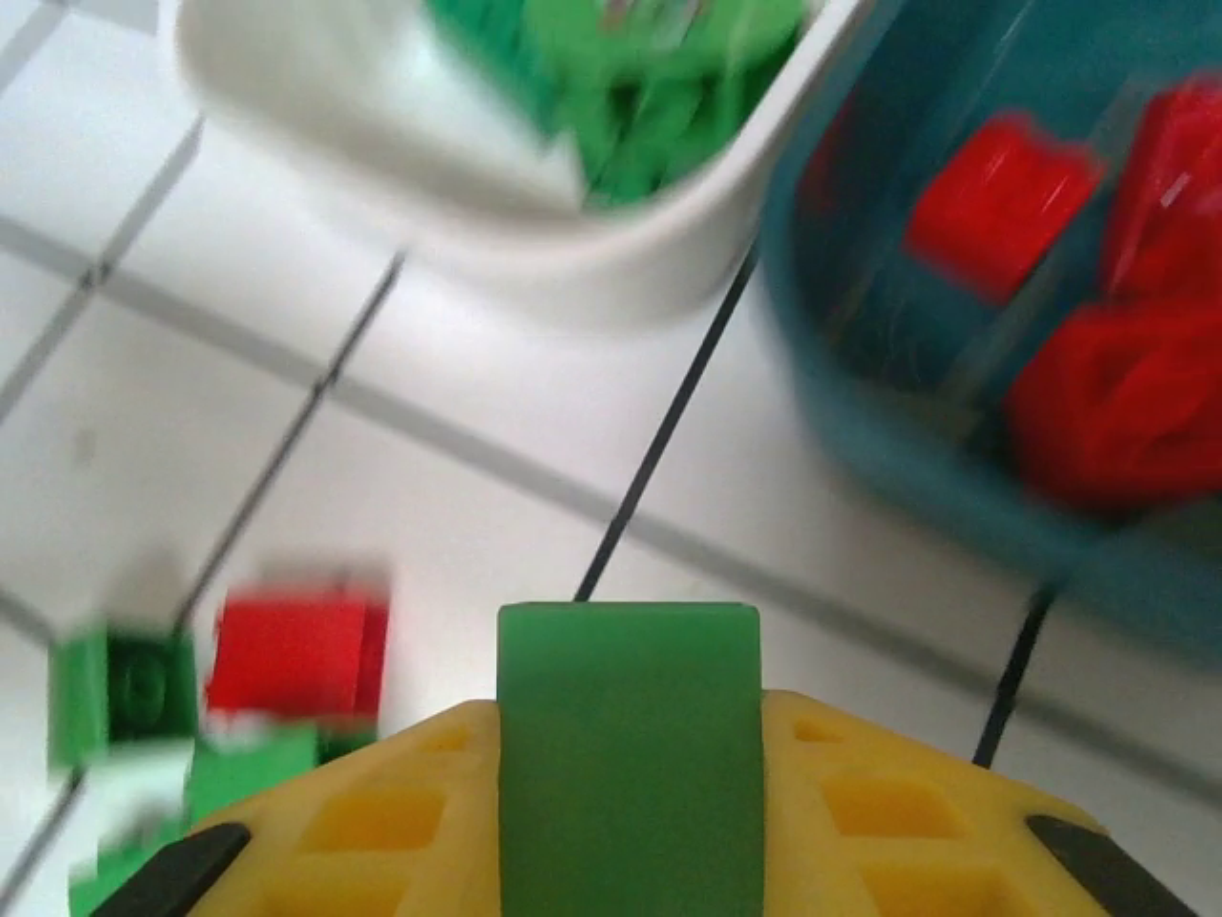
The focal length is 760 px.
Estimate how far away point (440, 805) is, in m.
0.069
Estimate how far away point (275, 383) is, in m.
0.227
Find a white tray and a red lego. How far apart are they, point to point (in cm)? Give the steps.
White tray: pixel (346, 90), depth ≈ 24.0 cm
Red lego: pixel (1012, 190), depth ≈ 18.4 cm
Difference across the image ≈ 19.1 cm
Depth difference = 24.0 − 18.4 = 5.6 cm
Distance = √(difference across the image² + depth difference²) = √(19.1² + 5.6²) = 19.9 cm
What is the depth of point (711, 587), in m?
0.189
